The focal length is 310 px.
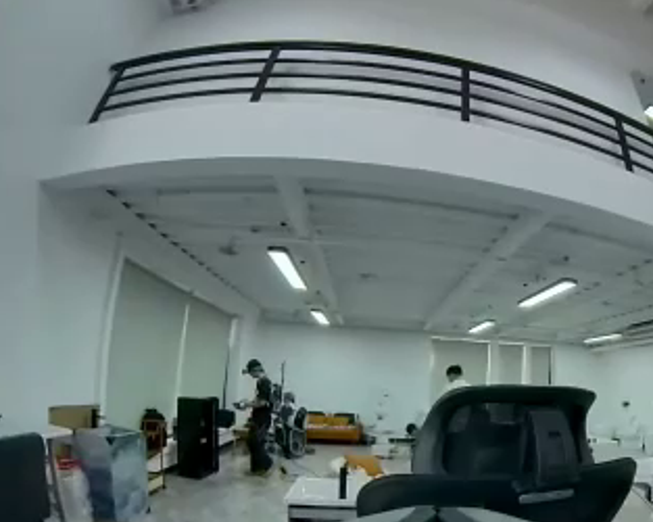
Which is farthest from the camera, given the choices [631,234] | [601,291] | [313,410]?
[313,410]

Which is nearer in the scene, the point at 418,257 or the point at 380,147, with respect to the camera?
the point at 380,147

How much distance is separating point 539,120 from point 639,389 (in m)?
5.244

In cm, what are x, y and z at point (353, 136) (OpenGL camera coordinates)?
(14.2, 77.9, -204.1)

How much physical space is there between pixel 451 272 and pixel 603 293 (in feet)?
7.468

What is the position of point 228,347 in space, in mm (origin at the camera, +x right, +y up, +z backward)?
(-1973, -1602, -6217)

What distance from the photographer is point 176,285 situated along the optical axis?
4429mm

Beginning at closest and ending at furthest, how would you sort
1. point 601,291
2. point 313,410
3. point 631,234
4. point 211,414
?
point 631,234 < point 601,291 < point 211,414 < point 313,410

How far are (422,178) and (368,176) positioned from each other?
34.1 cm

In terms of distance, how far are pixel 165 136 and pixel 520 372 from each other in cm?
598.3

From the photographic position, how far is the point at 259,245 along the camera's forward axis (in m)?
3.732

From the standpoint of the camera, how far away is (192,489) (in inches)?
127.30

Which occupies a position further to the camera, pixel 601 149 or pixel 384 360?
pixel 384 360

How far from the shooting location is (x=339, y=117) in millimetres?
2112

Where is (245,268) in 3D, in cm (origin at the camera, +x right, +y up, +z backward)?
(-115.7, -8.2, -473.3)

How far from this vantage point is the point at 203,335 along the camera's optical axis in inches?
214.69

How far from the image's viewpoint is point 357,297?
17.024 feet

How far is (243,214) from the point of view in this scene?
3336mm

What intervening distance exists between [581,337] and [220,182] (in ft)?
19.526

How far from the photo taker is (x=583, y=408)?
1.206ft

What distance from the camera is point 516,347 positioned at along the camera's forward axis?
16.267ft

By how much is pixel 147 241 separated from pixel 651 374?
8008 mm

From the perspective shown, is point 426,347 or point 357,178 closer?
point 357,178
